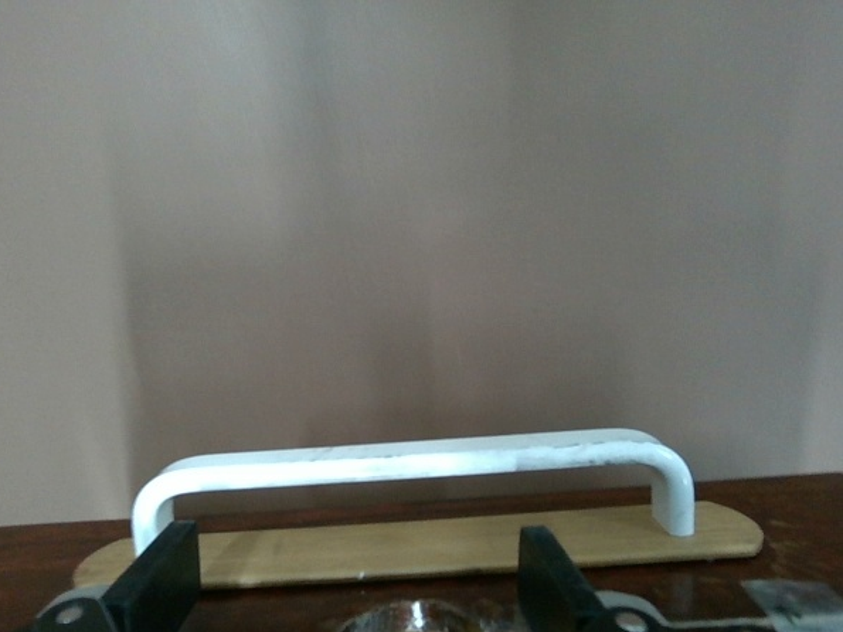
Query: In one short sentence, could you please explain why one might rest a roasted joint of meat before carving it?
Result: Resting lets the juices settle, so less of them runs out when the meat is cut.
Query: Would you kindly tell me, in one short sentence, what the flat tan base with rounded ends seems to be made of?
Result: It seems to be made of wood.
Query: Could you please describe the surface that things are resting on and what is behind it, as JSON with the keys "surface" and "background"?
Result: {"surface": "dark reddish-brown, glossy, wood-like", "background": "plain greyish-beige"}
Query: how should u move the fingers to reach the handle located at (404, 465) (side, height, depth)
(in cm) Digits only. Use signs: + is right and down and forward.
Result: (1.4, -2.3, 1.4)
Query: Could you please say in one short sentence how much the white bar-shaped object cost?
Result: I'm afraid the photo can't tell me what it cost.
